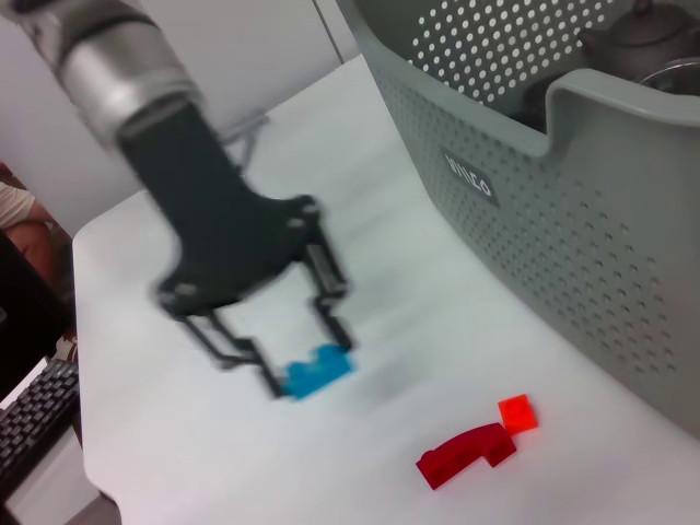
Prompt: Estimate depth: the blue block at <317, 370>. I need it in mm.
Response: 344

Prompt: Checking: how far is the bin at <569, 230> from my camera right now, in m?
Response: 0.267

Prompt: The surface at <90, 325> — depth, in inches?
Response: 23.4

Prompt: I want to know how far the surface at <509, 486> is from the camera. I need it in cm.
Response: 32.3

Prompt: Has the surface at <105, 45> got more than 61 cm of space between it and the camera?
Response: No.

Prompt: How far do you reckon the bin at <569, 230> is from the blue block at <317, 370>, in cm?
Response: 14.7

